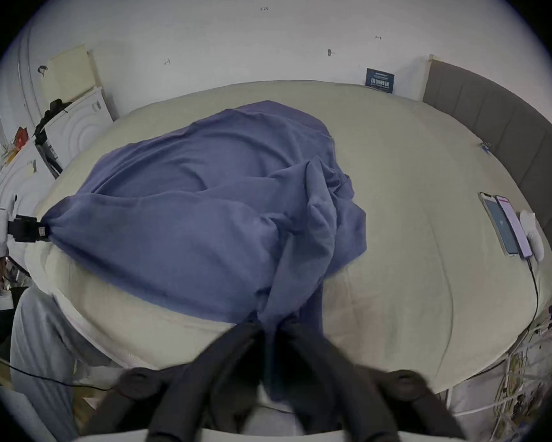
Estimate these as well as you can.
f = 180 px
Say how far the spot at pixel <152, 307> is from the spot at pixel <224, 300>. Use centimetres. Return JSON.
Answer:
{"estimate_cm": 9.2}
Depth of the spot at pixel <416, 264> from the viewer? Use centimetres. Return JSON.
Answer:
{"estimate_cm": 16.0}
In this image, which is closer: the spot at pixel <152, 307> or the spot at pixel <310, 72>? Return JSON.
Answer:
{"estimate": "spot at pixel <152, 307>"}
Report the depth value at the spot at pixel <392, 298>. Use centimetres. Return JSON.
Answer:
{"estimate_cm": 14.7}
